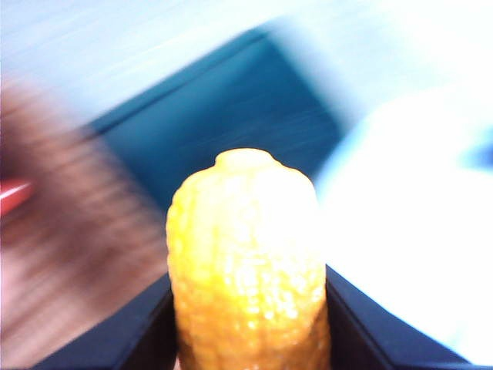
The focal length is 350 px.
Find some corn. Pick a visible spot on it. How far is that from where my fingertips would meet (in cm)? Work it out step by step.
Where the fingertips would meet: pixel (255, 269), depth ≈ 12.3 cm
Corn: pixel (246, 263), depth ≈ 7.9 cm
Ahead = object depth - fingertip depth = 7.9 - 12.3 = -4.4 cm
Right of the fingertips ≈ -0.2 cm
Down from the fingertips ≈ -1.2 cm
Distance = √(ahead² + right² + down²) = √((-4.4)² + (-0.2)² + (-1.2)²) = 4.6 cm
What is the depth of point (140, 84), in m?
0.316
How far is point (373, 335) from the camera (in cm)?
7.5
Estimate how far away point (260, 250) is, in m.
0.080
